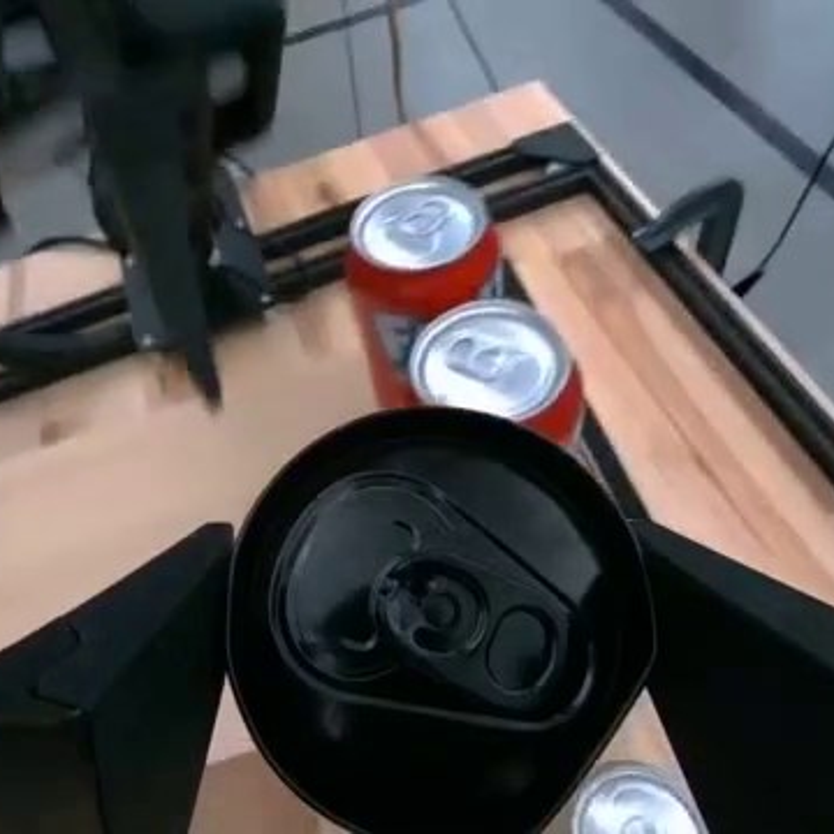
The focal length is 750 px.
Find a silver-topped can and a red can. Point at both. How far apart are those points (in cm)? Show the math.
Silver-topped can: pixel (633, 802), depth ≈ 30.5 cm
Red can: pixel (422, 235), depth ≈ 30.2 cm
Offset across the image ≈ 24.7 cm
Depth offset = 30.5 - 30.2 = 0.3 cm
Distance = √(offset across the image² + depth offset²) = √(24.7² + 0.3²) = 24.7 cm
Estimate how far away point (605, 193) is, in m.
0.671
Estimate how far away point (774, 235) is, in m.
1.719
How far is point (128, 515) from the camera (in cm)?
39.6
